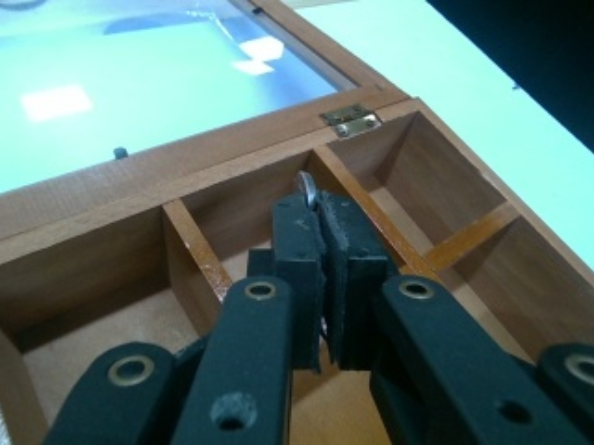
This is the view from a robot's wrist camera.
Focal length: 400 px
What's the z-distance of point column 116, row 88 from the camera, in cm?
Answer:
22.0
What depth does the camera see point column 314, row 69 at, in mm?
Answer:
212
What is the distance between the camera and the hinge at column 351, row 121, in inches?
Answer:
6.9
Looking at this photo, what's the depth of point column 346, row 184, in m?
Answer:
0.153
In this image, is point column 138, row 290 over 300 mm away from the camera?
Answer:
nope
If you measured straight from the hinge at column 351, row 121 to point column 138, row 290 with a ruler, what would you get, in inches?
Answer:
4.5
